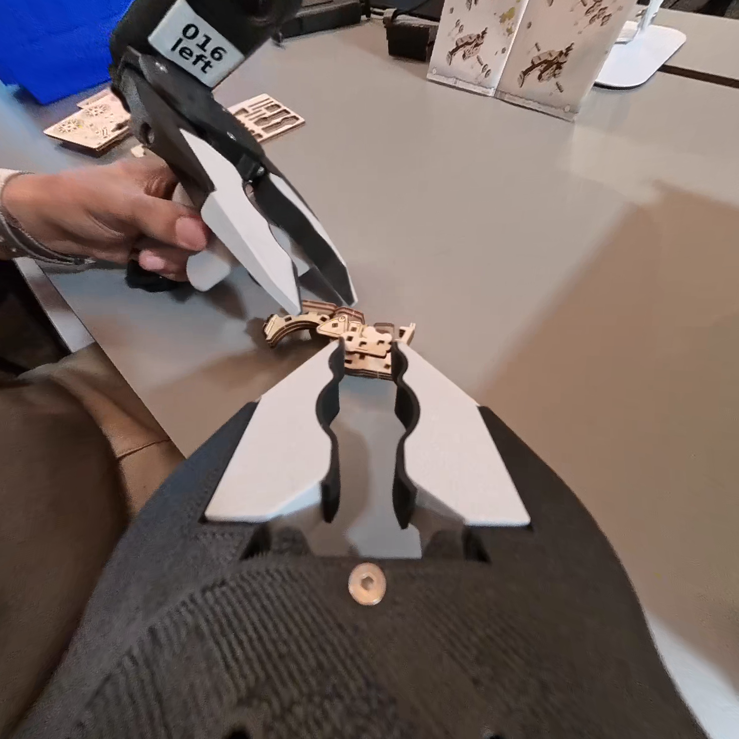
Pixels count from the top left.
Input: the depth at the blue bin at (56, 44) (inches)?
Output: It's 14.5 inches away.
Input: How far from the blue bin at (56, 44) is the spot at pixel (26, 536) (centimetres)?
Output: Approximately 55.1 centimetres.
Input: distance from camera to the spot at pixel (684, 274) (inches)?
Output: 8.2 inches from the camera.
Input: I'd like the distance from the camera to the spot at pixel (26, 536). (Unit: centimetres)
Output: I'd estimate 16.0 centimetres.
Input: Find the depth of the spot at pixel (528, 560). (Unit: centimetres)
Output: I'd estimate 5.7 centimetres.
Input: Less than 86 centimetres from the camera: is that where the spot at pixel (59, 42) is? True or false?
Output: true
